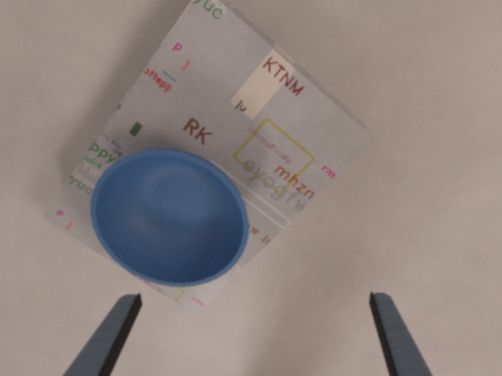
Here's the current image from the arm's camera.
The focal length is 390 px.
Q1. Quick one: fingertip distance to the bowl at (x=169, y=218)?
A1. About 12.4 cm.

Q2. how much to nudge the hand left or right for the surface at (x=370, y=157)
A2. It's 6.6 cm right.

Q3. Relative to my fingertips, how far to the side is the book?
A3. Should be 2.2 cm left.

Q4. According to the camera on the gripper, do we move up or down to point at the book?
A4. Move up in the image.

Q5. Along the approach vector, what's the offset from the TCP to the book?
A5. The book: 10.7 cm.

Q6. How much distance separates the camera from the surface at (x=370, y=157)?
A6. Maybe 25.4 cm.

